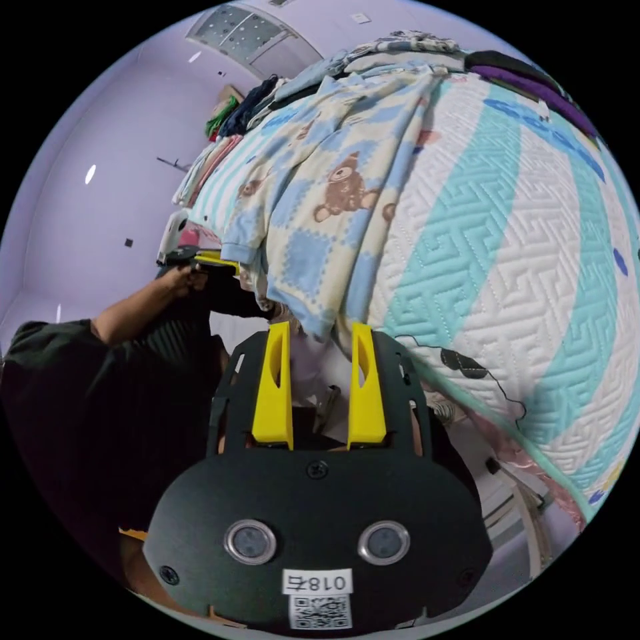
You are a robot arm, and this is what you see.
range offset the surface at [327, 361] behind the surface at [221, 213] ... 41.7 centimeters
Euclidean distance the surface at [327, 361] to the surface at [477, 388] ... 67.6 centimeters
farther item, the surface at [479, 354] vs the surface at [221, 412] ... The surface at [479, 354]
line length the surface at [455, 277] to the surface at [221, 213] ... 47.3 centimeters
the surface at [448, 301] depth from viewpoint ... 12.0 centimeters
